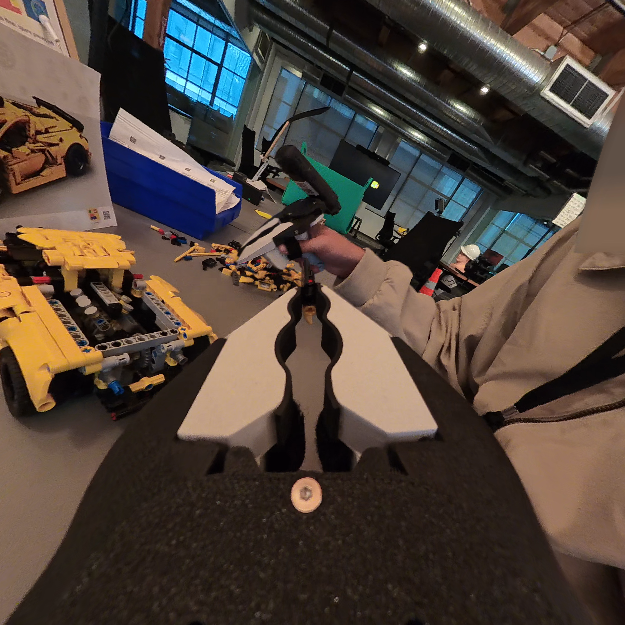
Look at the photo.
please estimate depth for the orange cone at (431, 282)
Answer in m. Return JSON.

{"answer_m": 2.13}

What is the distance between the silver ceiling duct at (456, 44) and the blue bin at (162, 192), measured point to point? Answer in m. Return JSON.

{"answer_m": 3.87}

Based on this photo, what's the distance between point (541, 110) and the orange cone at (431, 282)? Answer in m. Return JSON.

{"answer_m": 2.74}

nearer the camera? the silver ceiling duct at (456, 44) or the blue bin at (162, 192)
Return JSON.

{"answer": "blue bin"}

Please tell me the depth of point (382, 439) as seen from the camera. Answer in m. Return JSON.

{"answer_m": 0.06}

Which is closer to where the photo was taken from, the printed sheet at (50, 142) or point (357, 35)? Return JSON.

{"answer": "printed sheet at (50, 142)"}

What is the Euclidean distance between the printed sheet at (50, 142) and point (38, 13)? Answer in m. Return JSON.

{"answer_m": 0.15}

